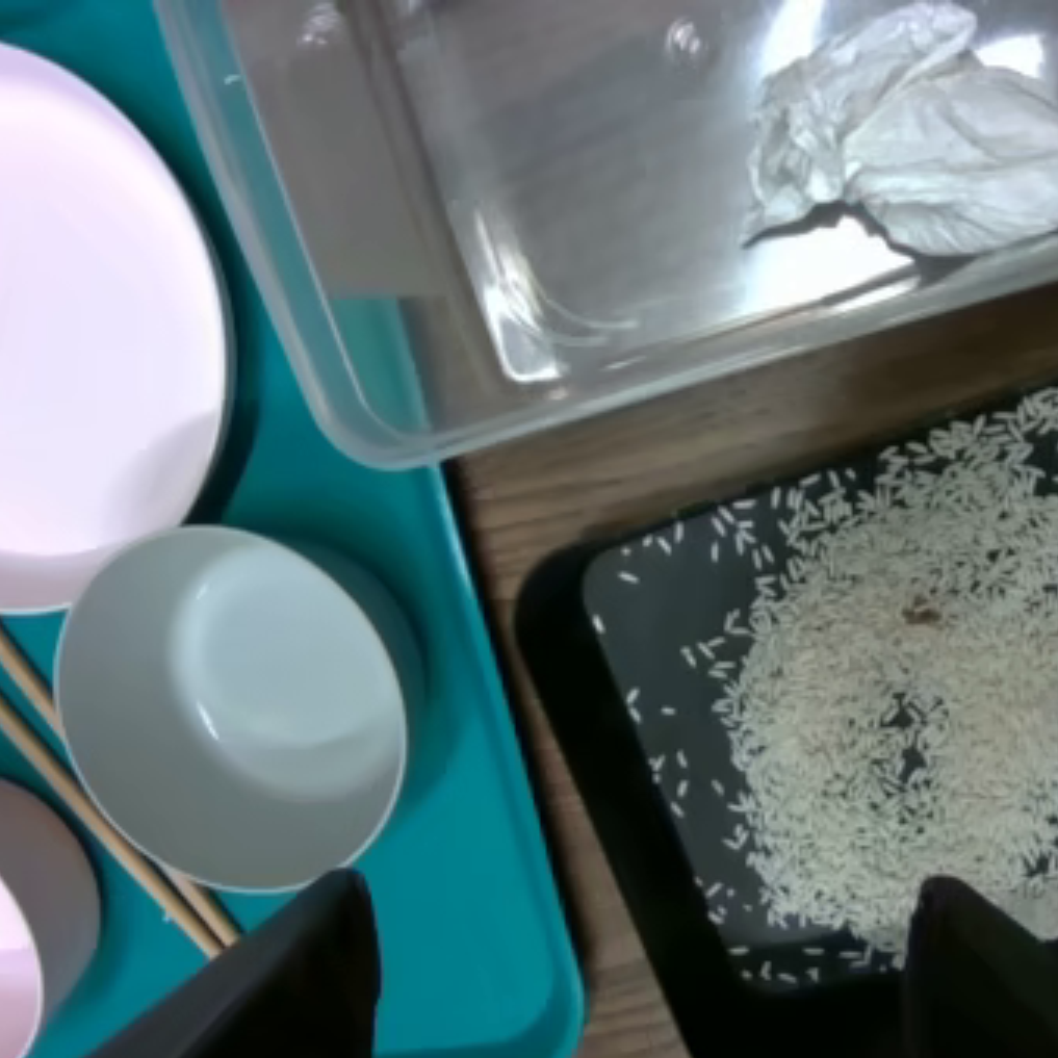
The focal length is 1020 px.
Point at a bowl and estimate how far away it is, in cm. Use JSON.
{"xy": [226, 653], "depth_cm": 35.7}
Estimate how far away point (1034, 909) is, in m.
0.322
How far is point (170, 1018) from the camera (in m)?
0.066
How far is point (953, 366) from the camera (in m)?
0.295
